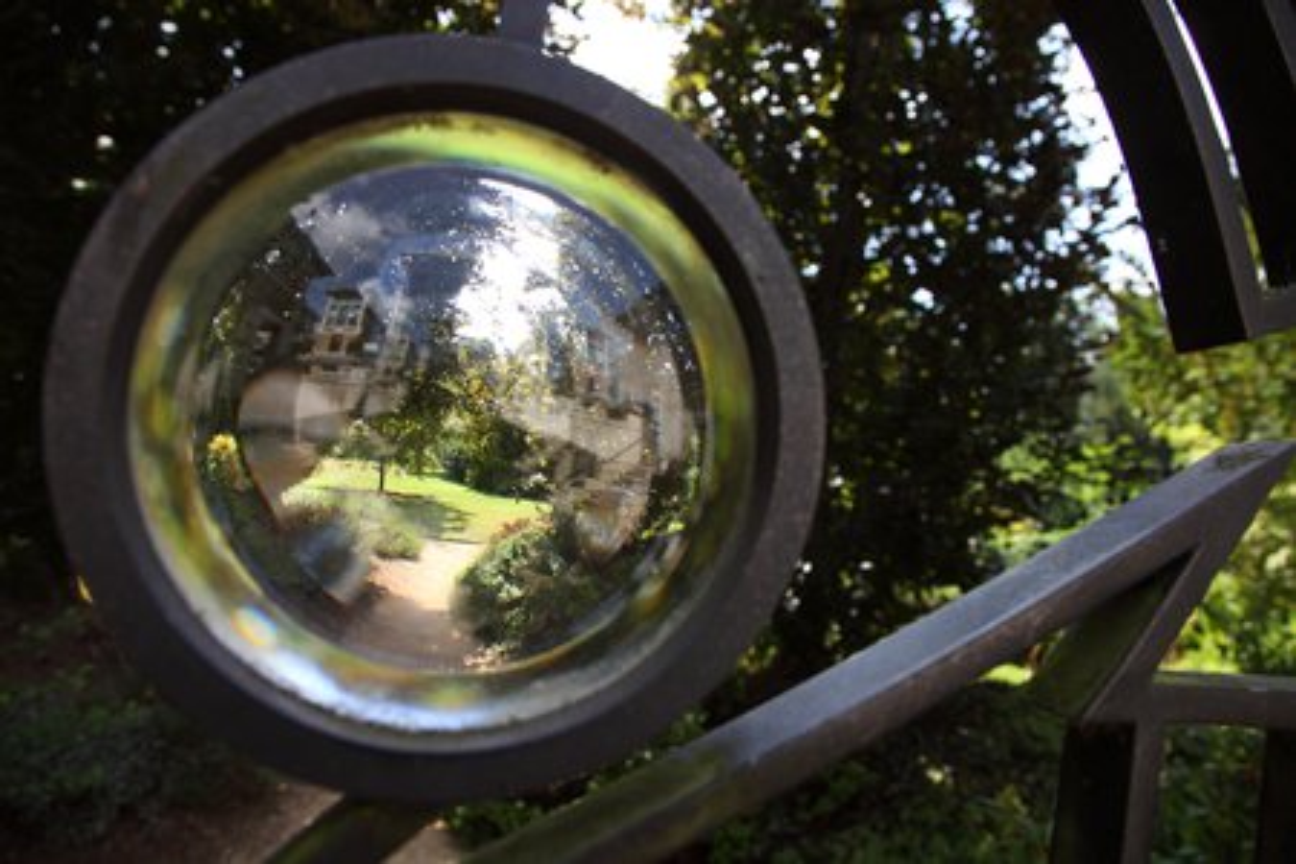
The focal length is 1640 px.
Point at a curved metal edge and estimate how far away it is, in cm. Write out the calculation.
Pixel: (205, 182)
Edges: (56, 344), (816, 476)
Apparent size = √((816 − 56)² + (476 − 344)²) = 771 px
True size ≈ 13.2 cm
Distance = focal length × true size / apparent size = 1640 × 13.2 / 771 = 28.1 cm
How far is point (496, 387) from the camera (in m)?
0.404
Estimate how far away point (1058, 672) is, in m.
0.374
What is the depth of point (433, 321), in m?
0.396
